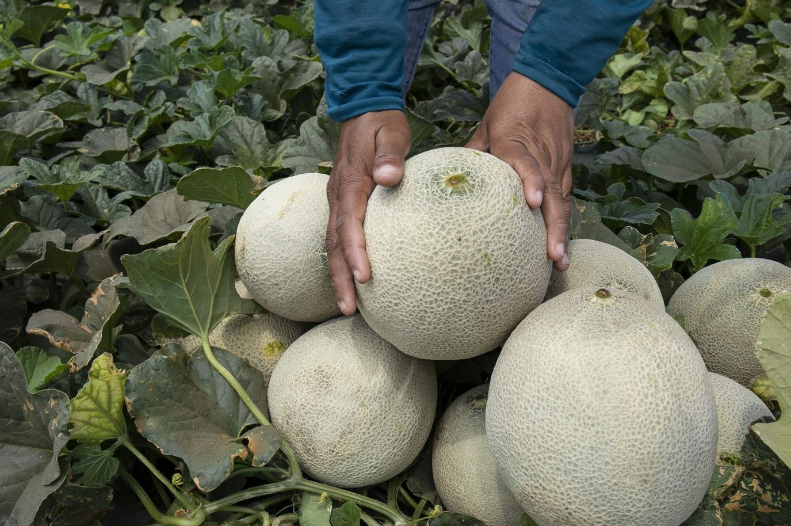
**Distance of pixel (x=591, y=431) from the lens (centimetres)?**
69.4 centimetres

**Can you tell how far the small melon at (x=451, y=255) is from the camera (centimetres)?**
73.5 centimetres

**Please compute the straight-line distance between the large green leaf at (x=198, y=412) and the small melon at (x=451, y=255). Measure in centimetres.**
27.2 centimetres

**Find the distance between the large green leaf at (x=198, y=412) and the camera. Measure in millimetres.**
829 millimetres

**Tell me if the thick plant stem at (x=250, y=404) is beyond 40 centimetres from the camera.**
yes

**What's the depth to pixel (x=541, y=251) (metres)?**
0.772 metres

